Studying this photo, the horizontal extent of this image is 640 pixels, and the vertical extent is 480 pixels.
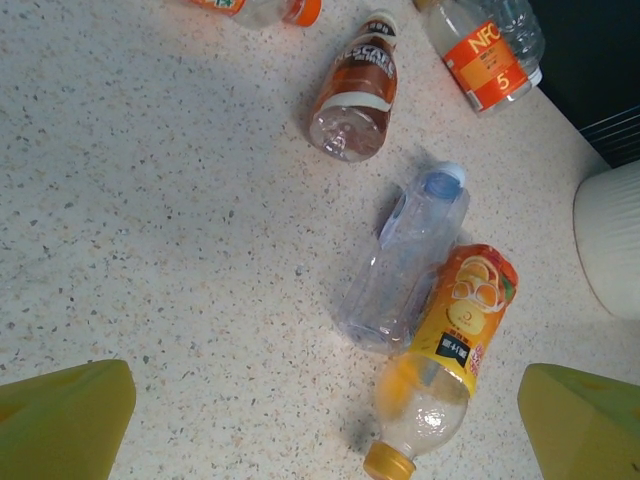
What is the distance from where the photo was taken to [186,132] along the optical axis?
260mm

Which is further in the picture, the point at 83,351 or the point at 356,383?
the point at 356,383

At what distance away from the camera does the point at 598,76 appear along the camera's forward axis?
0.55 metres

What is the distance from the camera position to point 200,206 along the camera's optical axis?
25.6 centimetres

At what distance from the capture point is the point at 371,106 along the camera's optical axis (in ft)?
0.89

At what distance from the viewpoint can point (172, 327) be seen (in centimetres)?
23.2

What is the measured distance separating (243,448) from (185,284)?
4.25 inches

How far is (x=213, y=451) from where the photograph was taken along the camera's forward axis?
0.23 m

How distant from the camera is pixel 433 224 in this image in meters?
0.33

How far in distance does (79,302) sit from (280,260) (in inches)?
4.95

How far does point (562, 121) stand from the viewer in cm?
59.2

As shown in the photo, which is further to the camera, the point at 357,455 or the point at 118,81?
the point at 357,455

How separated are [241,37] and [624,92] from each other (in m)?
0.57

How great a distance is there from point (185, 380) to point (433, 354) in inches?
6.55

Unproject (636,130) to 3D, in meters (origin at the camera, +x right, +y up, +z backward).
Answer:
(0.500, 0.172, -0.608)

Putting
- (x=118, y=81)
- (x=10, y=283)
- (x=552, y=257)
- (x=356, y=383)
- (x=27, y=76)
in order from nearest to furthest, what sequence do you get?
(x=10, y=283)
(x=27, y=76)
(x=118, y=81)
(x=356, y=383)
(x=552, y=257)

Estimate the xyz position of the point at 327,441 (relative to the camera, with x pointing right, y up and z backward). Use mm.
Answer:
(5, -142, -272)

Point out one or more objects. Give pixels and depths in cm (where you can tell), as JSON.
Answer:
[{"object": "blue-capped clear bottle", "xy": [405, 260]}, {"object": "orange juice bottle", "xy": [450, 350], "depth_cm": 27.6}, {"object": "brown-labelled bottle", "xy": [359, 90], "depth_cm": 27.3}, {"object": "orange-labelled bottle", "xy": [485, 55], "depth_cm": 40.1}]
